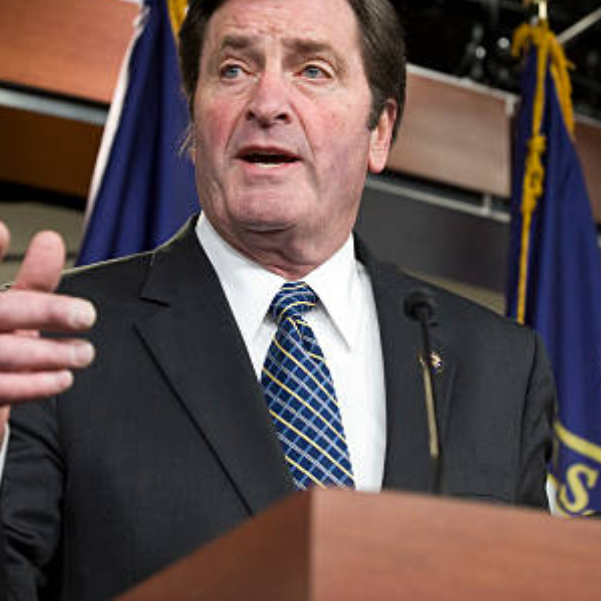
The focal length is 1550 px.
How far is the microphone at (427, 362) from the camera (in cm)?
147.5
